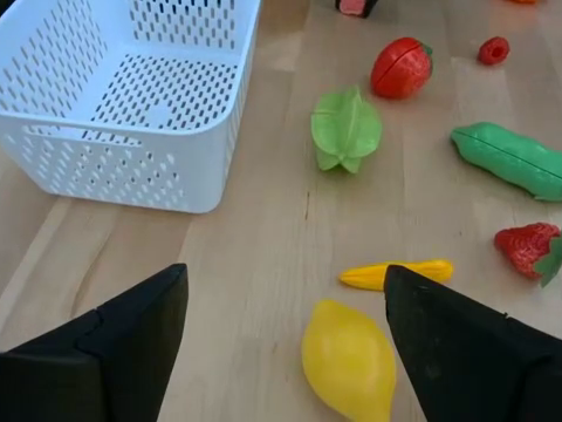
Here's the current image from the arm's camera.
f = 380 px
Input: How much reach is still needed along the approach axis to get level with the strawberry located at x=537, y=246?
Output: 103 millimetres
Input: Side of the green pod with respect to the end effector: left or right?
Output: right
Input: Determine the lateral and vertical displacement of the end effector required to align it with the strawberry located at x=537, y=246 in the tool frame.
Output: 159 millimetres right and 37 millimetres down
